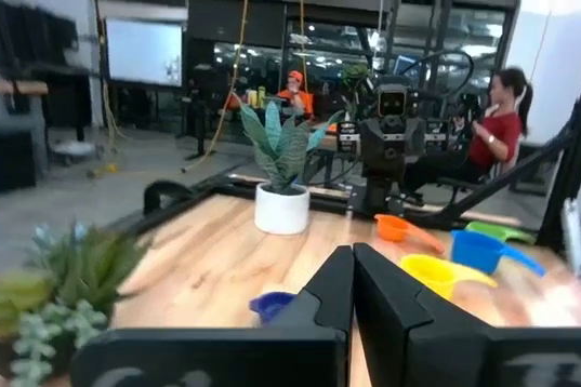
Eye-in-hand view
The remaining forward travel before the fingers are even with the yellow cup at (x=438, y=274) is 312 mm.
For the fingers to point right at the yellow cup at (x=438, y=274), the wrist-cam view says move down.
Aligning the TCP with the yellow cup at (x=438, y=274) requires a shift to the right.
